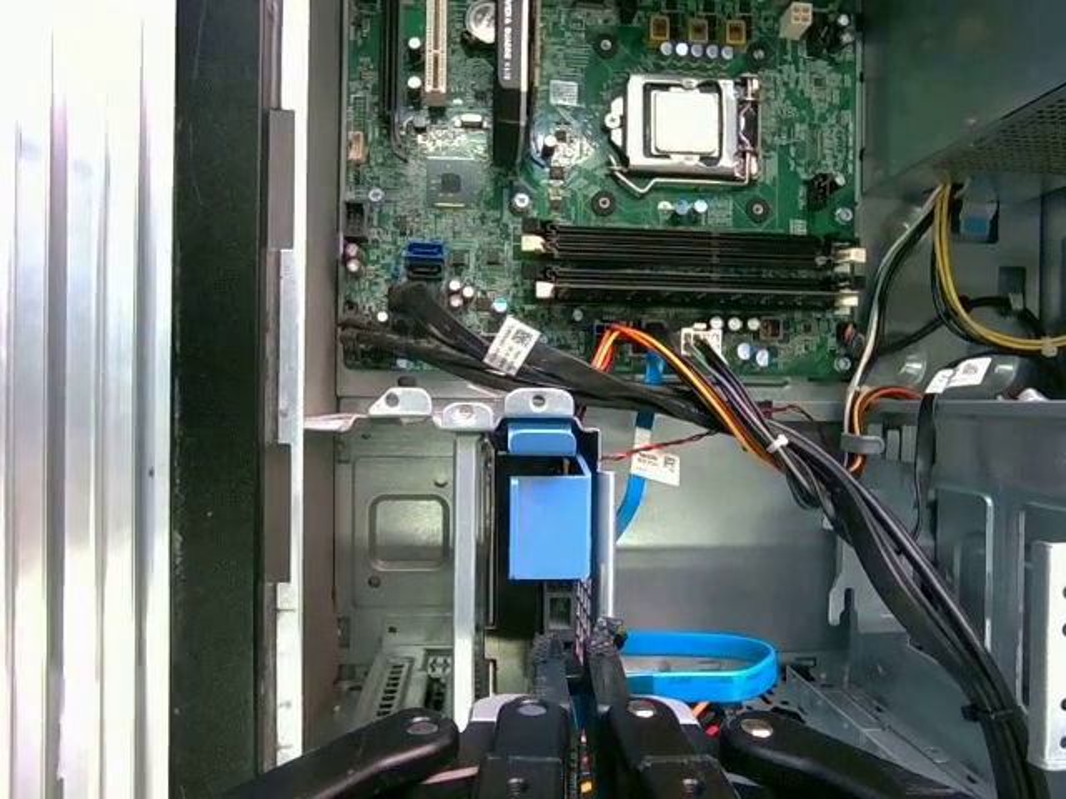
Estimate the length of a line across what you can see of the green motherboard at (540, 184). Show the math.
Real span ≈ 24.4 cm
Endpoints: (344, 181), (855, 190)
Span in the image = √((855 - 344)² + (190 - 181)²) = 511 px
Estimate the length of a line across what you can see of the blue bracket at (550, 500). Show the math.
Real span ≈ 4.0 cm
Endpoints: (549, 421), (551, 578)
Span in the image = √((551 - 549)² + (578 - 421)²) = 157 px
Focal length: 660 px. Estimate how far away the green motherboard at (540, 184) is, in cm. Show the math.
Depth = focal length × real span / span in the image = 660 × 24.4 / 511 = 31.5 cm
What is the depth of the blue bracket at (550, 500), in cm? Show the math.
Depth = focal length × real span / span in the image = 660 × 4.0 / 157 = 16.8 cm
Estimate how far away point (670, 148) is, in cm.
30.6
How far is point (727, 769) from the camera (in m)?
0.10
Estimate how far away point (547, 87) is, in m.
0.31
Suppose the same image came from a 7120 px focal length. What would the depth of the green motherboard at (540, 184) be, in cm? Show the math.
Depth = focal length × real span / span in the image = 7120 × 24.4 / 511 = 340.0 cm
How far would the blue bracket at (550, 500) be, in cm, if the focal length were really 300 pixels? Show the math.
Depth = focal length × real span / span in the image = 300 × 4.0 / 157 = 7.6 cm
